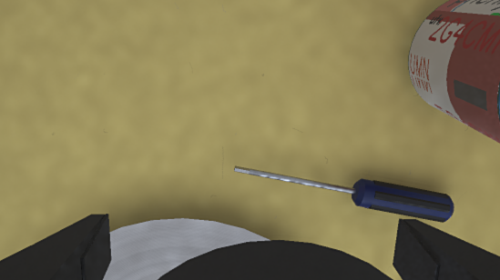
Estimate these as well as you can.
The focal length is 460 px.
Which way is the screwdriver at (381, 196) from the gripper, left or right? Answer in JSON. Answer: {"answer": "right"}
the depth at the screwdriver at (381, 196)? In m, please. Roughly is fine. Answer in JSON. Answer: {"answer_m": 0.30}
